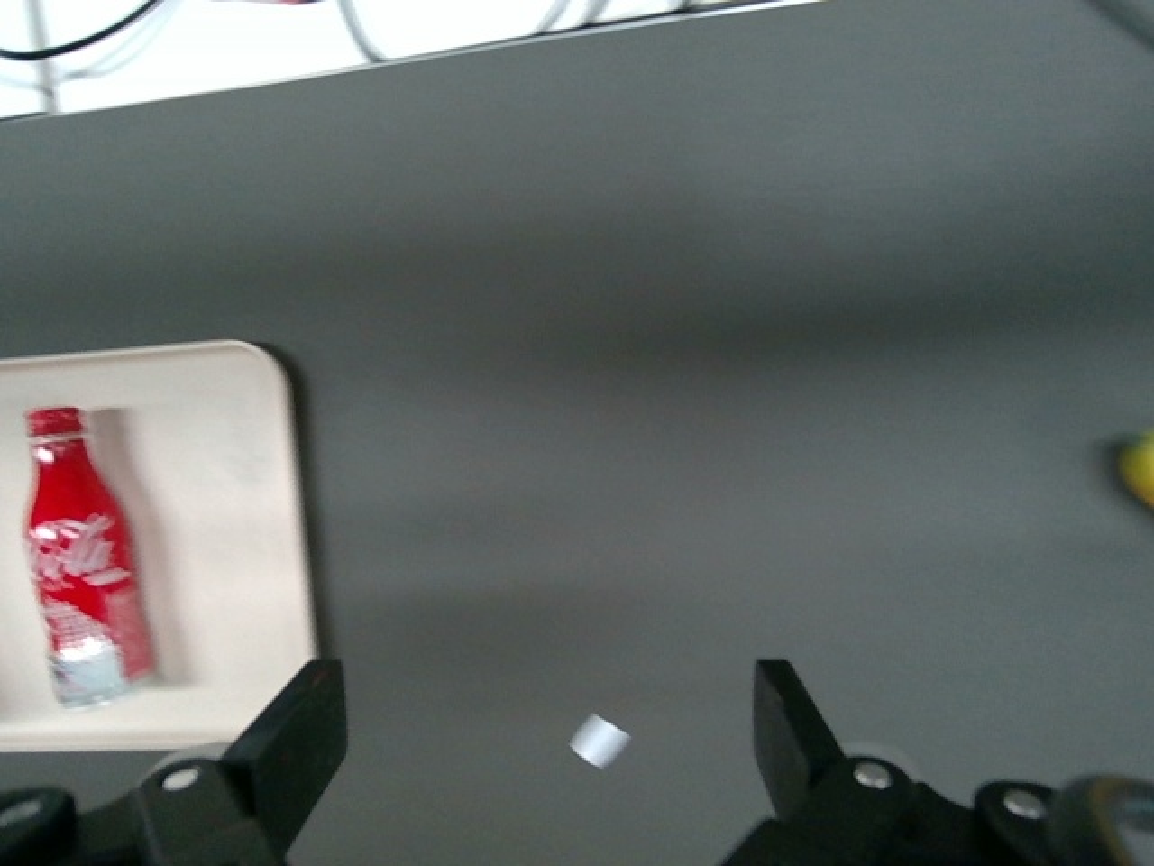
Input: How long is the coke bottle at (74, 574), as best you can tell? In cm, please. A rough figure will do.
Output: close to 18 cm
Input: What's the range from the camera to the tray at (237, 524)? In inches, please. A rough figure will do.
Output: Roughly 18 in from the viewpoint.
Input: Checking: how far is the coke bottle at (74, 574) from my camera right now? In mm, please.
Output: It's 418 mm away.
